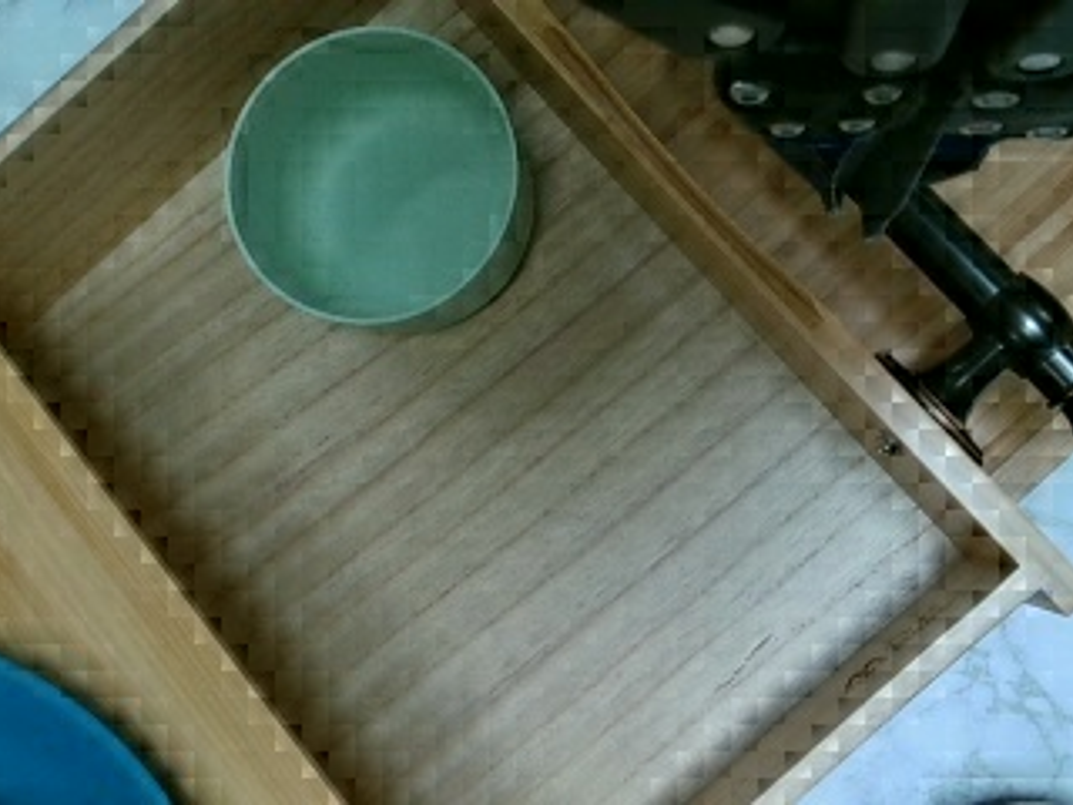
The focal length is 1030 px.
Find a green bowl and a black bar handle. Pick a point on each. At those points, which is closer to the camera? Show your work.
Green bowl: at (377, 179), depth ≈ 43.0 cm
Black bar handle: at (1000, 330), depth ≈ 34.9 cm
Compare the depths: 34.9 < 43.0
Answer: black bar handle
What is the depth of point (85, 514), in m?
0.333
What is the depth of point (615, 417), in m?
0.422
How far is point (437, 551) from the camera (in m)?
0.422
